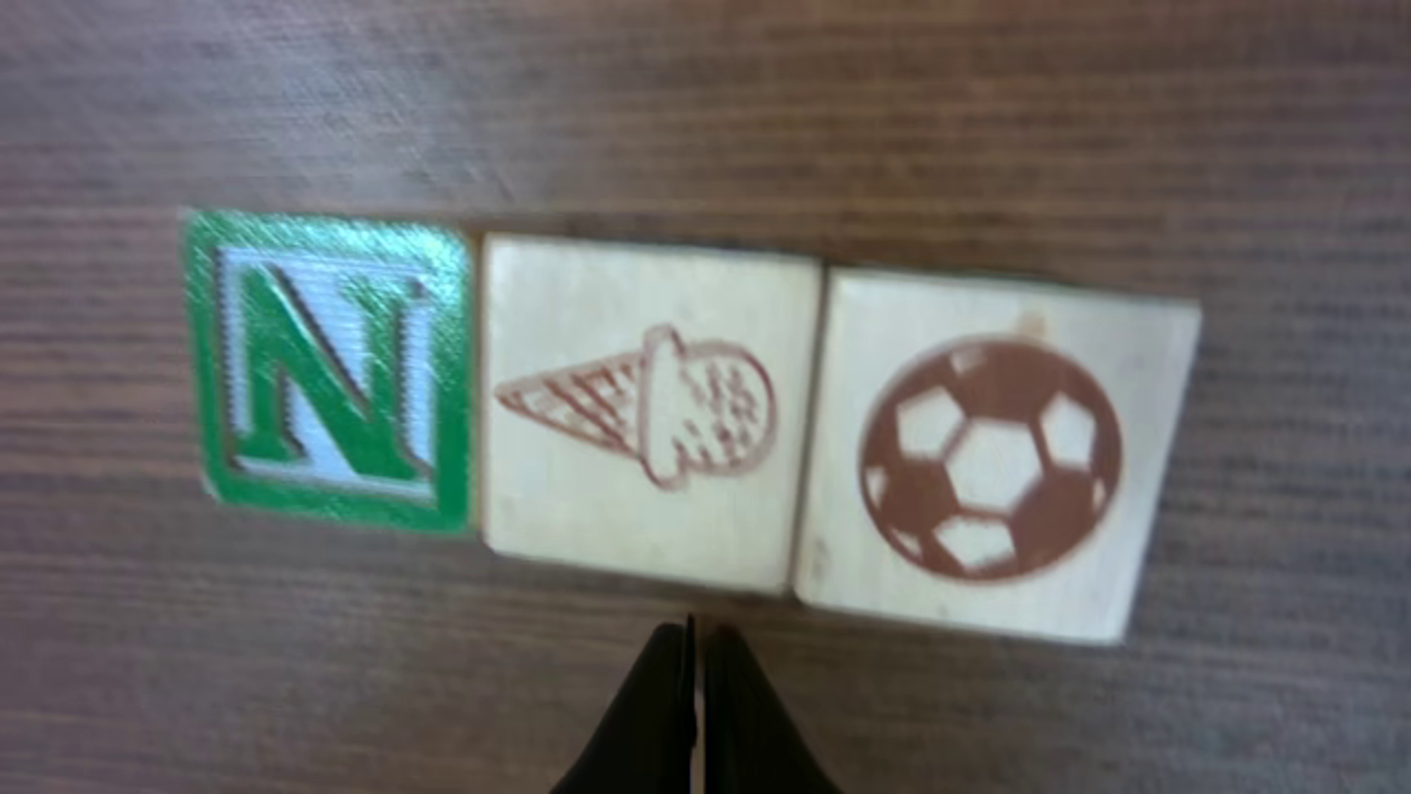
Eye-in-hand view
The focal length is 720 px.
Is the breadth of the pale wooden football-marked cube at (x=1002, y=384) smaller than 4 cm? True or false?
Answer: True
